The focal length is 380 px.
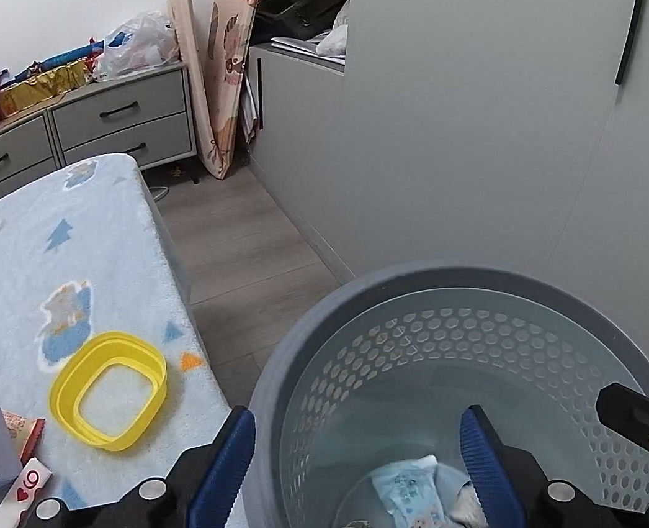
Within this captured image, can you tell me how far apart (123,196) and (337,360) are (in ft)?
1.01

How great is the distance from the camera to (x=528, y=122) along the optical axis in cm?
35.7

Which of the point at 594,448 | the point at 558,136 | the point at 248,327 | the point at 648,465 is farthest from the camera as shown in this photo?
the point at 248,327

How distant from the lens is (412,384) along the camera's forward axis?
30.4 centimetres

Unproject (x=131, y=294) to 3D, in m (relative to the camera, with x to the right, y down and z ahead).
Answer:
(-0.144, 0.018, 0.260)

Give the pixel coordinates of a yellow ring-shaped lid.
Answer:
(108, 391)

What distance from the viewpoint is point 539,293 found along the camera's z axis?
23.8cm

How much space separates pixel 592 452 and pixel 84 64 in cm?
158.4

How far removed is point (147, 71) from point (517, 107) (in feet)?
3.69

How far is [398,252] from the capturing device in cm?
67.8

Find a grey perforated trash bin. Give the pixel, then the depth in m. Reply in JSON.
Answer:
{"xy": [293, 374], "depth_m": 0.186}

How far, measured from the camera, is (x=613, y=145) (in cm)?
27.1

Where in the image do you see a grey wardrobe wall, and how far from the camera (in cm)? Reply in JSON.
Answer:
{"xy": [542, 121], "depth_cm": 34.1}

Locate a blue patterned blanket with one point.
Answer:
(15, 274)

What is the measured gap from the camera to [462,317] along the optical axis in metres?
0.27

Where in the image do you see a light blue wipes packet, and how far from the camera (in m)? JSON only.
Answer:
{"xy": [413, 502], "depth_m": 0.313}

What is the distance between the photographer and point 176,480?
75mm

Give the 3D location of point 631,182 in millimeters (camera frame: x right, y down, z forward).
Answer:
(277, -89, 264)

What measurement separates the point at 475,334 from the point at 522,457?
0.687ft

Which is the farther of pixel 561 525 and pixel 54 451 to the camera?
pixel 54 451

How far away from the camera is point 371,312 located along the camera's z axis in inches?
9.45

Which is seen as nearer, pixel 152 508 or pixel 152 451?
pixel 152 508
